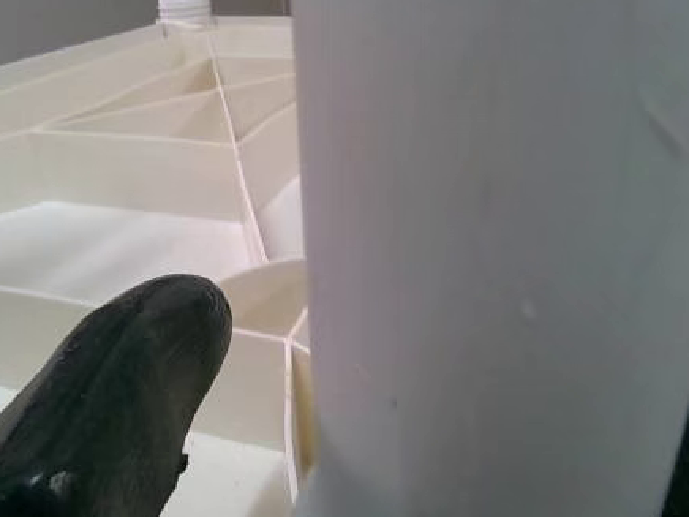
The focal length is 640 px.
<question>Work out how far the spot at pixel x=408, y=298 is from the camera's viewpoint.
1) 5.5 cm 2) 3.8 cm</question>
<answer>1) 5.5 cm</answer>
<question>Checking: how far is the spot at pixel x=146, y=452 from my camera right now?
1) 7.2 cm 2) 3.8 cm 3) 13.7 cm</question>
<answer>1) 7.2 cm</answer>
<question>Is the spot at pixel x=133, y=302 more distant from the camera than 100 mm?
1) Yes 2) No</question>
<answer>2) No</answer>
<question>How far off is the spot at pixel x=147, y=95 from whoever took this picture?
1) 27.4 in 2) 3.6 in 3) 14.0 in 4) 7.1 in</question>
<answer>3) 14.0 in</answer>
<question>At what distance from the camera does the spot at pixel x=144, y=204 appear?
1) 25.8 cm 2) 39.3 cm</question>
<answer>1) 25.8 cm</answer>
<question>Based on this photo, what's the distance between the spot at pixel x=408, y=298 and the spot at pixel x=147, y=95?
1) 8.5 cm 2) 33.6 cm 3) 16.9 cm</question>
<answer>2) 33.6 cm</answer>
